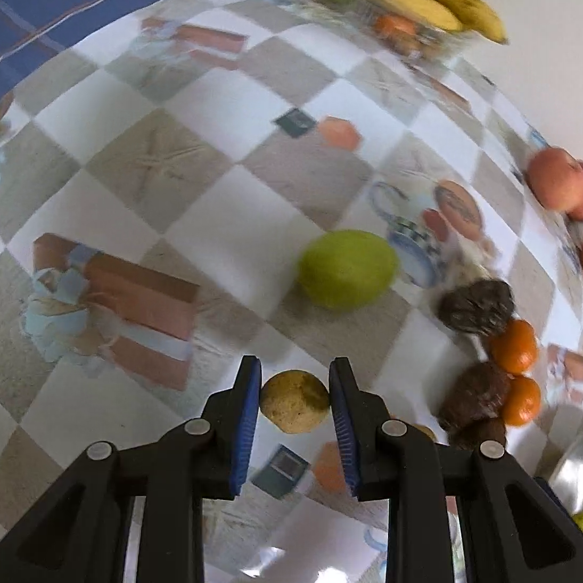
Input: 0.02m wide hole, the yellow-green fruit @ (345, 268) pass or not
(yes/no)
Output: no
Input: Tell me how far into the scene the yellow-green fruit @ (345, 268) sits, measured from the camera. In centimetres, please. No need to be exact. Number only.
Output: 14
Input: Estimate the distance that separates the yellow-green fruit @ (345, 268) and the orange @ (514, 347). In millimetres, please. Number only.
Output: 133
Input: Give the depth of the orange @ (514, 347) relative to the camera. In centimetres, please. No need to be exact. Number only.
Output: 17
